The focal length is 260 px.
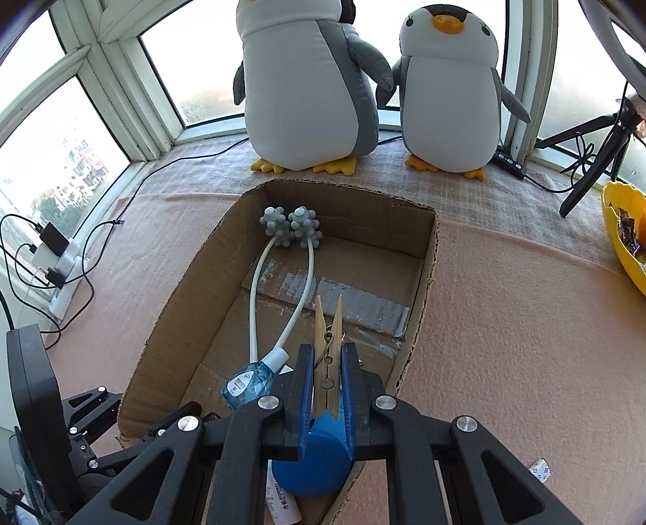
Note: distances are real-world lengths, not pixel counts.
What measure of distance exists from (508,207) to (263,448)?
0.324m

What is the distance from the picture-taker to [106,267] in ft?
1.070

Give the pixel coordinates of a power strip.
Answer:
(61, 297)

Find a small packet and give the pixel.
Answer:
(538, 471)

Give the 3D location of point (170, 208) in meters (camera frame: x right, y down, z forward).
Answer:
(-0.237, -0.088, 0.358)

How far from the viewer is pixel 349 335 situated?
19.8 cm

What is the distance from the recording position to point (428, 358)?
18.0cm

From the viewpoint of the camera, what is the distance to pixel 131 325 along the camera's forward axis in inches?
9.85

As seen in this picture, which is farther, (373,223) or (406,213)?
(373,223)

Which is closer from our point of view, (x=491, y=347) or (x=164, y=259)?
(x=491, y=347)

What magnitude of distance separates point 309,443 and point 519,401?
0.536 feet

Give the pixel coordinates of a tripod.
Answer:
(594, 167)

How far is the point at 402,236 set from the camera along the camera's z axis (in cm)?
21.2

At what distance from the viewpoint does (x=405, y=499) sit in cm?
3.7

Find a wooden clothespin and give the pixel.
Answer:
(321,371)

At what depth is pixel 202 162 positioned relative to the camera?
16.64 inches

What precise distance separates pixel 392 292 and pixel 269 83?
0.259 metres

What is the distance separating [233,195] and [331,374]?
29.0 centimetres

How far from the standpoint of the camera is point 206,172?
0.396m

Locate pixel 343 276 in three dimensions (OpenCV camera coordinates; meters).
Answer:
(0.018, 0.012, 0.226)

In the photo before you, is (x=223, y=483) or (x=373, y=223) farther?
(x=373, y=223)
